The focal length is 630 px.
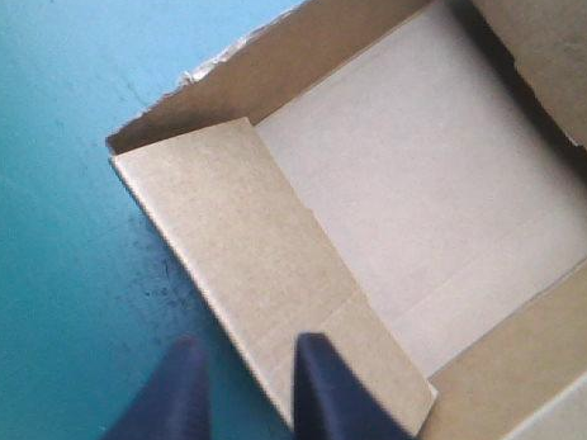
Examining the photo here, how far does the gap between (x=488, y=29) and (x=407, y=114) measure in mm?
73

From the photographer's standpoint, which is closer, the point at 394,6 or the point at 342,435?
the point at 342,435

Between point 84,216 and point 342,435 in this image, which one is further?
point 84,216

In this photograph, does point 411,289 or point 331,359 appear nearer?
point 331,359

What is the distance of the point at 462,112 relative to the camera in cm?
38.8

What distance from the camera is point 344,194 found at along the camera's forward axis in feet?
1.214

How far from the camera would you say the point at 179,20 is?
15.60 inches

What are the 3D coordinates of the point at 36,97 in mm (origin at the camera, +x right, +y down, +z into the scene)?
(-160, -77, 380)

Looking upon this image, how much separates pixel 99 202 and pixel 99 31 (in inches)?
4.39

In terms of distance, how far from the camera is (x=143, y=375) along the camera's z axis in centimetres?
35.4

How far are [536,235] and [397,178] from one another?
0.279 feet

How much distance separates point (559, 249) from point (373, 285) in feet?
0.357

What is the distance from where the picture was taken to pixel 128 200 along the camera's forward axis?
1.219ft

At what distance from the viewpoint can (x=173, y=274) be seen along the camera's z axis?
0.365 meters

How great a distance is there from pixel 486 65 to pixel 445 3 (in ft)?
0.151

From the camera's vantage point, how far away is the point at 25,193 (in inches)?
14.49

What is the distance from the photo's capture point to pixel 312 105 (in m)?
0.382

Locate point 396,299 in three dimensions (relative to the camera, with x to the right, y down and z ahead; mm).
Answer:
(57, 45, 359)

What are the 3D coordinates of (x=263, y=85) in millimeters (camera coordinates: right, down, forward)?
(-15, -65, 302)

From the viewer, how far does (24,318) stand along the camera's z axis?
354 mm

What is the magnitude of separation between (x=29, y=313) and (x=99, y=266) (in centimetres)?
4.7
